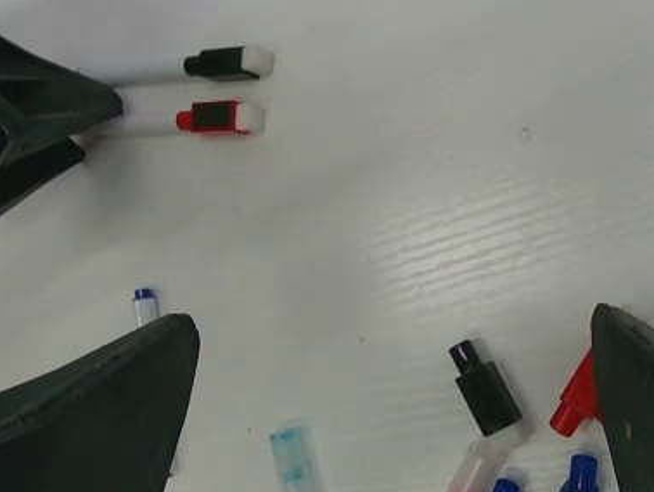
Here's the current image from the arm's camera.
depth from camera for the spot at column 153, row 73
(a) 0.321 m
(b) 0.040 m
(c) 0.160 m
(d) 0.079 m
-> a
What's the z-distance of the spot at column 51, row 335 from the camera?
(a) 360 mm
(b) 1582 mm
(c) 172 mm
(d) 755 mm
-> a
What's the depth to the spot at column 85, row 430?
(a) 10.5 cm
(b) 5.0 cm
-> a
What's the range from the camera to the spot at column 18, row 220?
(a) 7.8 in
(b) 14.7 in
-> b
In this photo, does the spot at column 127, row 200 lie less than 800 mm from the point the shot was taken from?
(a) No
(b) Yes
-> b
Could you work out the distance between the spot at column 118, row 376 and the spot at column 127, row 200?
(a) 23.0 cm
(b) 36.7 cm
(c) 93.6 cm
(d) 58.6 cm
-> a
